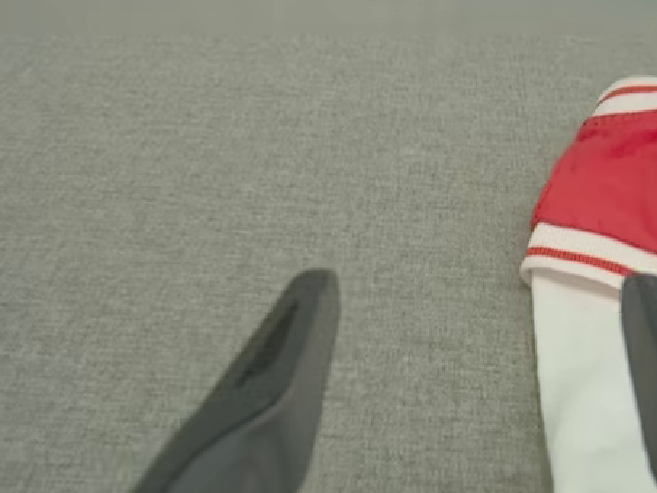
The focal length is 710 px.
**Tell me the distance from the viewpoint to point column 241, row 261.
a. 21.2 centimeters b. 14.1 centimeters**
a.

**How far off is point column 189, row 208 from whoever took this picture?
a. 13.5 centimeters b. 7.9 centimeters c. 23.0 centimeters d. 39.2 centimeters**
c.

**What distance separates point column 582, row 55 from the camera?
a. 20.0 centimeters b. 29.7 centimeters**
b.

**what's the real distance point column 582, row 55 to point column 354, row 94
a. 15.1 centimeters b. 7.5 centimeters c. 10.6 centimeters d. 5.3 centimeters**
c.

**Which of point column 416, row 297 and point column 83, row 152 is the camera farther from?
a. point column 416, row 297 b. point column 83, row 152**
b.

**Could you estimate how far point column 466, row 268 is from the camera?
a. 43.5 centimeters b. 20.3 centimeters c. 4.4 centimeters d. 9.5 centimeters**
b.

